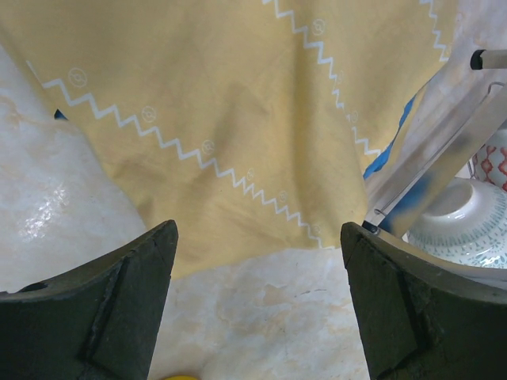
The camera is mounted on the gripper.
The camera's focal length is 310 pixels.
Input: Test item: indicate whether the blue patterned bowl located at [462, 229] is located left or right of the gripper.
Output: Right.
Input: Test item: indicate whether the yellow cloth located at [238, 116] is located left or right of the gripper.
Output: Left.
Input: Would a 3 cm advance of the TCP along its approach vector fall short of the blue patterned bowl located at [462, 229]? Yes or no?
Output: Yes.
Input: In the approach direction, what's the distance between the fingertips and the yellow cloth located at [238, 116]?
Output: 123 mm.
